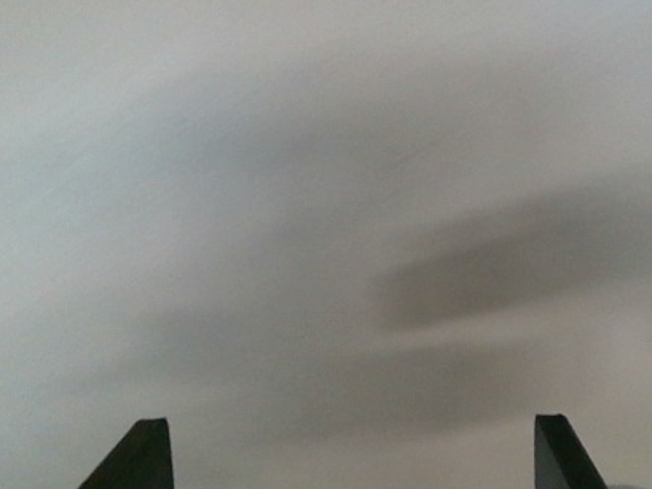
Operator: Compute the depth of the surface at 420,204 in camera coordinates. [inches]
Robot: The surface at 420,204 has a depth from the camera of 7.8 in.
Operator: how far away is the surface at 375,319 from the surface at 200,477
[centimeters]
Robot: Measured in 3D, the distance from the surface at 200,477 to the surface at 375,319 is 10.4 cm.
